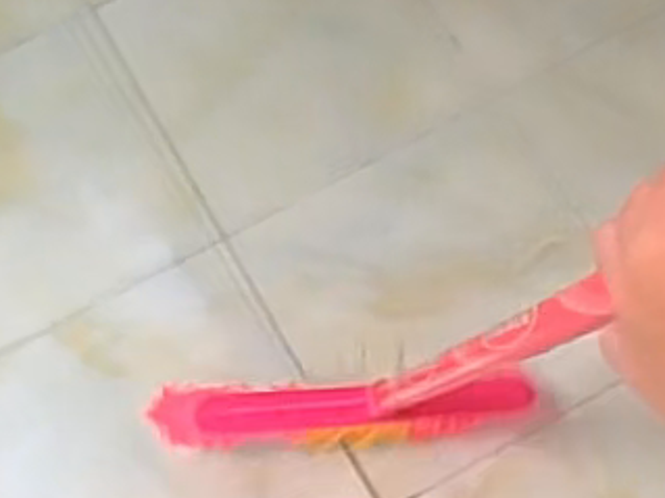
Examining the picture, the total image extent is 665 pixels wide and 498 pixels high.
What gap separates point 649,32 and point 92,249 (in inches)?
22.67

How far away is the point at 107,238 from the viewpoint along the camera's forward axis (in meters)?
1.10

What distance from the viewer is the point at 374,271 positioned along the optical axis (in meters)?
1.09

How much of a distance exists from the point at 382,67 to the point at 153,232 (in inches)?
10.99

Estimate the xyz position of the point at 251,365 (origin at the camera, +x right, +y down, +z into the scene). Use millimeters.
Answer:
(-74, 106, 1063)

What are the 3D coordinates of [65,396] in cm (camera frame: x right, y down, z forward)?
(-24.1, 13.4, 104.4)

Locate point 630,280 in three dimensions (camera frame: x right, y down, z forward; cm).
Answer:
(9.5, 1.0, 38.2)

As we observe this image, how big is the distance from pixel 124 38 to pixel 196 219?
20.6cm

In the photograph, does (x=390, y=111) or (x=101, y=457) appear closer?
(x=101, y=457)

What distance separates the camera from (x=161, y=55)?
115.7cm

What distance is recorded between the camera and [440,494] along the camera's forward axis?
1.01 meters

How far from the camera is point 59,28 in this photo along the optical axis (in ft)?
3.86

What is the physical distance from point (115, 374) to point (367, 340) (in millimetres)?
231

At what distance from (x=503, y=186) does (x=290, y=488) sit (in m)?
0.35

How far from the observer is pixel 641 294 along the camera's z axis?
0.38 meters

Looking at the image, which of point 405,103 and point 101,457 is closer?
point 101,457

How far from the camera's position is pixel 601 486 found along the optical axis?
101.0 cm

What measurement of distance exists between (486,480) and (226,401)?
26.6 cm

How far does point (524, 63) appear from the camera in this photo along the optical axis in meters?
1.17

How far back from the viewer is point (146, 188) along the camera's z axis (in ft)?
3.65
